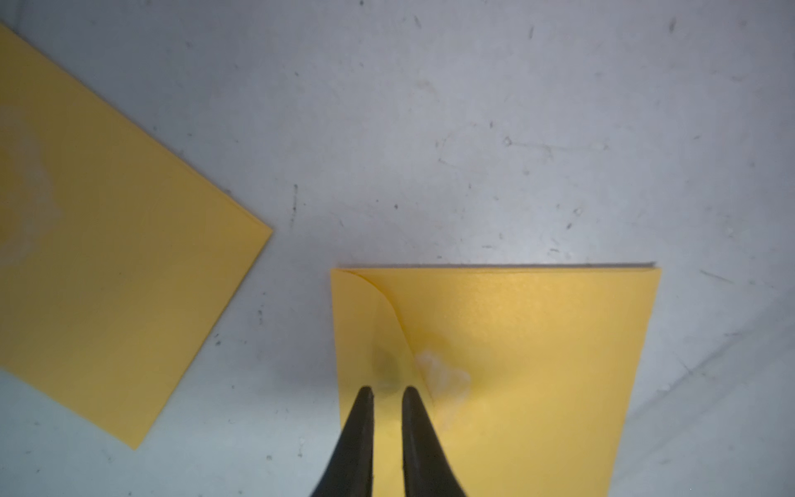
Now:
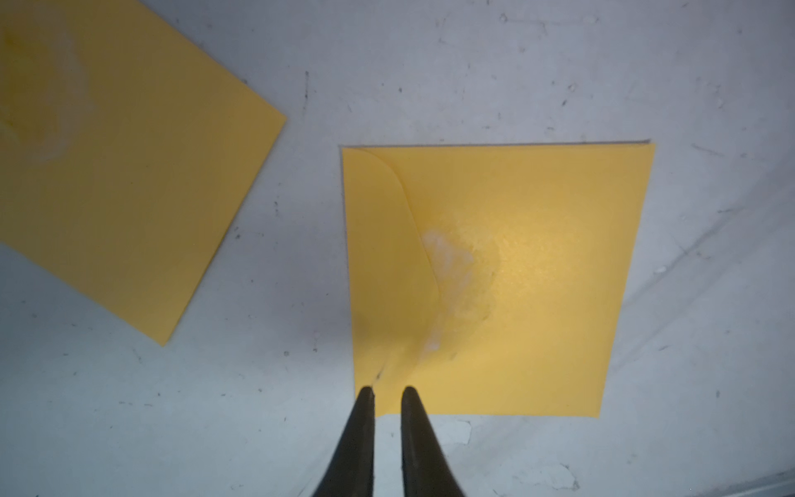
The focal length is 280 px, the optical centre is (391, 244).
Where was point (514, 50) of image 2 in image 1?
[518, 173]
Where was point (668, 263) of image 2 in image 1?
[672, 381]
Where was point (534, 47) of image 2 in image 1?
[539, 171]
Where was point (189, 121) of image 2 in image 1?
[167, 229]
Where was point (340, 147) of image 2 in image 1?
[331, 260]
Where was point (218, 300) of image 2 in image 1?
[195, 404]
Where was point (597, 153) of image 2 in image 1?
[602, 275]
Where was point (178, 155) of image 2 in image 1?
[153, 262]
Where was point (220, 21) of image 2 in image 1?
[202, 131]
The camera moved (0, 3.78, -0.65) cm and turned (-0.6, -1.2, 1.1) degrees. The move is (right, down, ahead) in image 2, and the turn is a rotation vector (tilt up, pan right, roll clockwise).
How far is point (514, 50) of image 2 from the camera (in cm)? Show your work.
Match in image 1: (518, 173)
Lens distortion: small, but non-square pixels can throw off triangulation
Depth ≈ 9.2 cm
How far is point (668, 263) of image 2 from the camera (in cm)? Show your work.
Match in image 1: (672, 381)
Lens distortion: small, but non-square pixels can throw off triangulation
Depth ≈ 10.8 cm
